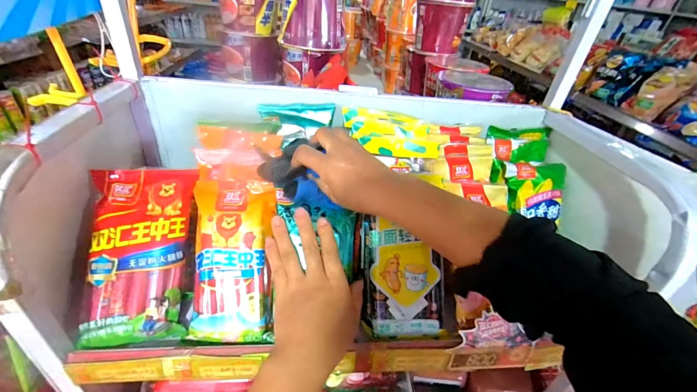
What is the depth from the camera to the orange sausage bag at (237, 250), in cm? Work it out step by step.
Edge pixels: (234, 180), (229, 342)
Physical size across the view: about 18.8 cm
Size in pixels = sqrt((234 - 229)^2 + (342 - 180)^2) = 162 px
Focal length: about 320 px
Distance = focal length * physical size / size in pixels = 320 * 18.8 / 162 = 37.1 cm
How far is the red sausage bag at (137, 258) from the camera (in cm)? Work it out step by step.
Edge pixels: (145, 168), (130, 345)
Physical size across the view: about 20.1 cm
Size in pixels = sqrt((145 - 130)^2 + (345 - 168)^2) = 178 px
Distance = focal length * physical size / size in pixels = 320 * 20.1 / 178 = 36.1 cm
